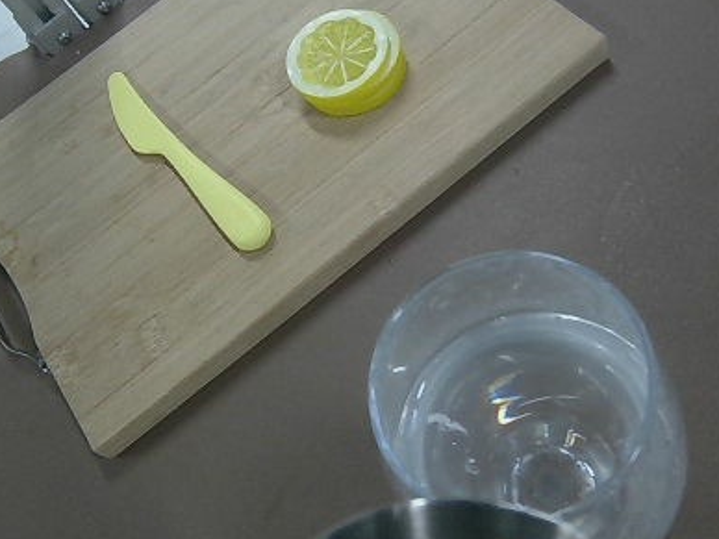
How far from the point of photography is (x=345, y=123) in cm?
46.1

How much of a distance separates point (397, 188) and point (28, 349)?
0.725 ft

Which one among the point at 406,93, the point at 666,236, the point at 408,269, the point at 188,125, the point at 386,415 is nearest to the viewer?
the point at 386,415

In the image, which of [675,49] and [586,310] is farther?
[675,49]

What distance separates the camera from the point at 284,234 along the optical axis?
1.447ft

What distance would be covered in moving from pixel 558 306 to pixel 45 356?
1.072ft

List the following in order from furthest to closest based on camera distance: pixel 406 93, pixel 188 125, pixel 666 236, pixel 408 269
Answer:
pixel 188 125, pixel 406 93, pixel 408 269, pixel 666 236

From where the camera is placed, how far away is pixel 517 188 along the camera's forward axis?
430 millimetres

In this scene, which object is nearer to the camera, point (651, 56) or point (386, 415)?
point (386, 415)

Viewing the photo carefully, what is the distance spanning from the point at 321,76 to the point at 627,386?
0.970 ft

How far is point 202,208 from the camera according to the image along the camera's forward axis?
1.515ft

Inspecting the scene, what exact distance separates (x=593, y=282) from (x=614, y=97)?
0.271 meters

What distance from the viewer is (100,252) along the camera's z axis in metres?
0.471

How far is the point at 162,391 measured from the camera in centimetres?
42.2

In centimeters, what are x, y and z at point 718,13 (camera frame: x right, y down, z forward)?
(18.6, -13.3, 44.1)

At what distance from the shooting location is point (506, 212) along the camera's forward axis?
427 millimetres

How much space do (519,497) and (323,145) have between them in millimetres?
278

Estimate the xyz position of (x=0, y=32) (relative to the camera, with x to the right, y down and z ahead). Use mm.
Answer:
(-324, -215, 780)

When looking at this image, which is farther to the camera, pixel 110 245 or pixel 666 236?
pixel 110 245

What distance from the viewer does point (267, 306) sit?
1.398 feet

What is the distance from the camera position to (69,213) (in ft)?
1.608

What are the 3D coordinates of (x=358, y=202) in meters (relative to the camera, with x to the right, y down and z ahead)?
(0.000, -0.034, 0.436)

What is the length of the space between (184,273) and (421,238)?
0.124 meters
